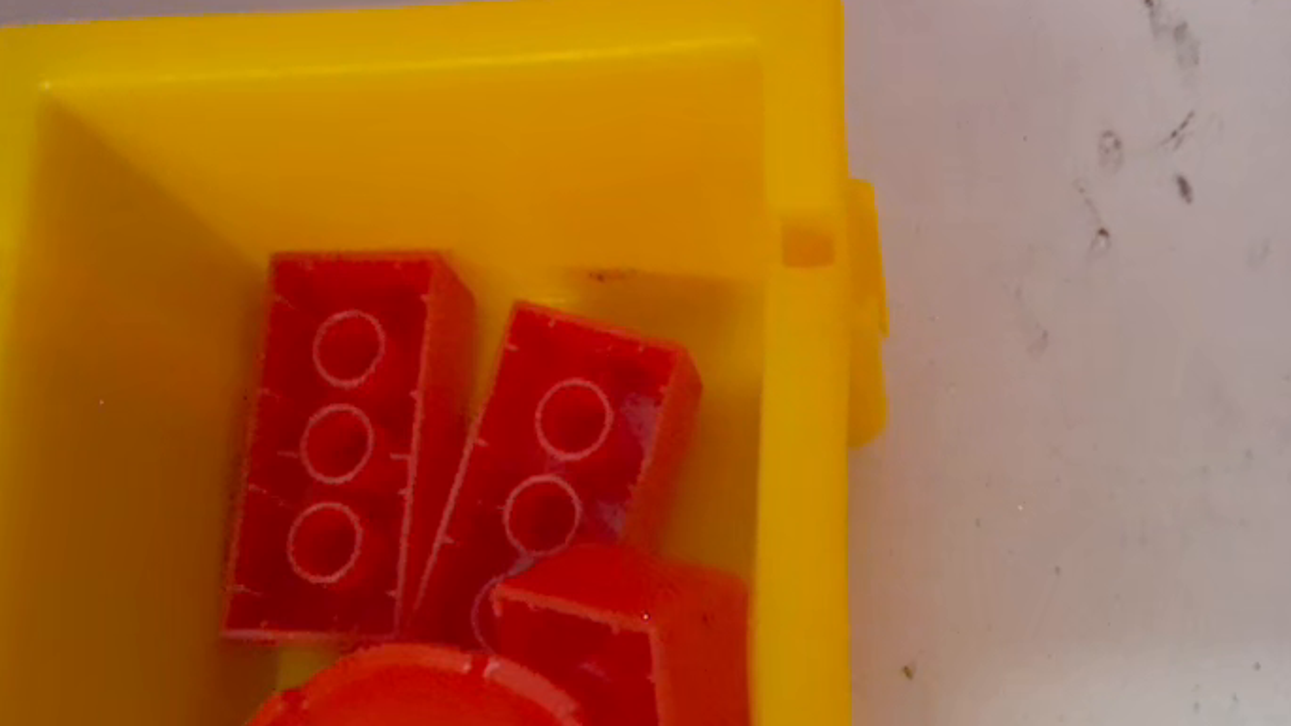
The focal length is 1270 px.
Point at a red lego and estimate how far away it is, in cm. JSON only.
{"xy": [362, 342], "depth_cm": 22.0}
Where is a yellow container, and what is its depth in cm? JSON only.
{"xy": [602, 146], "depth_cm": 18.3}
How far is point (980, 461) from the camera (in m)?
0.225
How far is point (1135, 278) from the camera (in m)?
0.229
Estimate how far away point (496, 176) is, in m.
0.191
